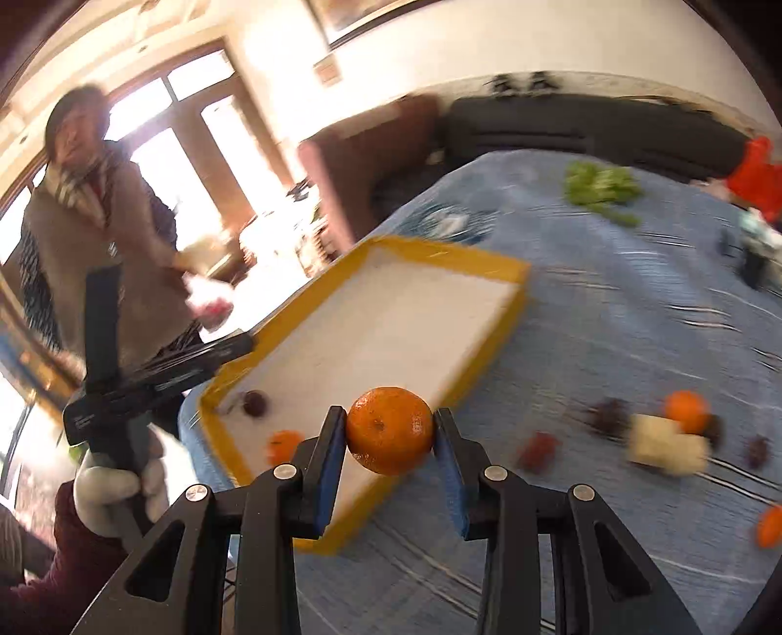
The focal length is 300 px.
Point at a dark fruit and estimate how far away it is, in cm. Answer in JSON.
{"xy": [256, 404], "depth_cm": 28.9}
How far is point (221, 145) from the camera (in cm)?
227.1
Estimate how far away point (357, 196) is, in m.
1.367
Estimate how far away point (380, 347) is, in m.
0.313
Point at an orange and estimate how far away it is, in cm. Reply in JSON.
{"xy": [389, 431], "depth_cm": 10.3}
